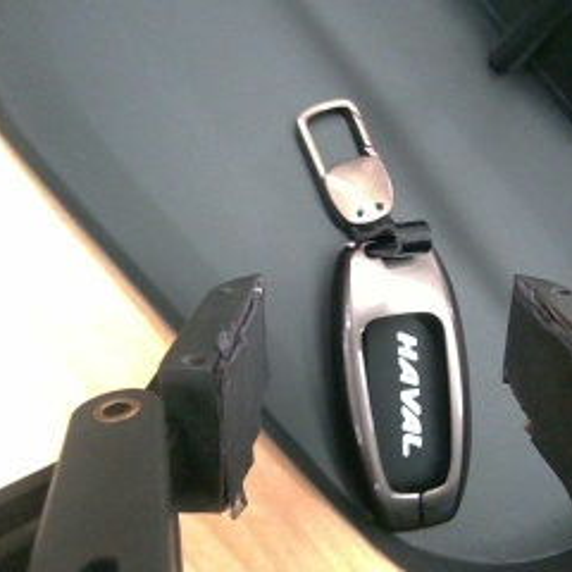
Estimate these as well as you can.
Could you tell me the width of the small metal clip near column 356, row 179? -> Approx. 2.1 cm.
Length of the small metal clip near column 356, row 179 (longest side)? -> Approx. 4.3 cm.
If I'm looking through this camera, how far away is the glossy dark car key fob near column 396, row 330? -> Approx. 15.5 cm.
